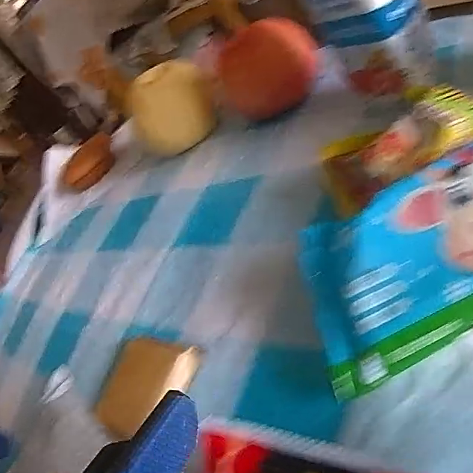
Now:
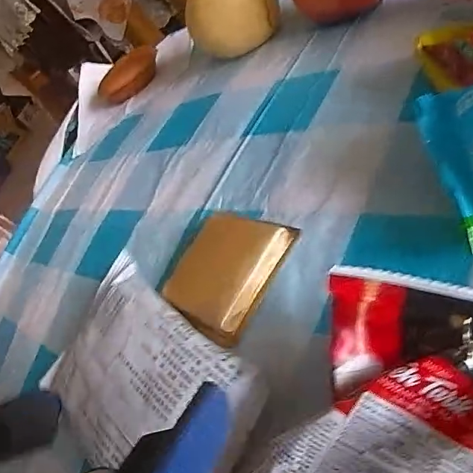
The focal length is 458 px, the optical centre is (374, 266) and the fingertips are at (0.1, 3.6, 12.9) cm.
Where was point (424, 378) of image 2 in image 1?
out of view
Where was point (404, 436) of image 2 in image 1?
out of view
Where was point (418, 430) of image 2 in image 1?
out of view
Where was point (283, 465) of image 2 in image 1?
out of view
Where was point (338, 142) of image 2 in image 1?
[248, 261]
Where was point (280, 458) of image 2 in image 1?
out of view
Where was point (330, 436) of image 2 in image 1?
out of view
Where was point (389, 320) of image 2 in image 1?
out of view
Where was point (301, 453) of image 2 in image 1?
out of view
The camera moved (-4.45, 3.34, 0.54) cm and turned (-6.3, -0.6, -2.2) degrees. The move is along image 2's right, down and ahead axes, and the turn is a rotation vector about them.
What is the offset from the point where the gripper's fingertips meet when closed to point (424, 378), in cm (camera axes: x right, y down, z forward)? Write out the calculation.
Same point in image 1: out of view, so can't triangulate
Depth ≈ 12.5 cm
Right of the camera = (x - centre x) · depth / focal length = (424 - 374) · 12.5 / 458 = 1.4 cm
Down from the camera = (y - centre y) · depth / focal length = (378 - 266) · 12.5 / 458 = 3.1 cm
Offset = (right, down, depth) - fingertips = (1.4, 3.1, 12.5) - (0.1, 3.6, 12.9) = (1.3, -0.5, -0.4) cm
If I closed now, would that point be between the fingertips? yes
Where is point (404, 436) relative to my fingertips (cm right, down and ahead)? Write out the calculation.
Same point in image 1: out of view, so can't triangulate
Depth ≈ 12.2 cm
Right of the camera ≈ 0.8 cm
Down from the camera ≈ 4.8 cm
Offset = (right, down, depth) - fingertips = (0.8, 4.8, 12.2) - (0.1, 3.6, 12.9) = (0.7, 1.2, -0.7) cm
If I closed now, would that point be between the fingertips? yes
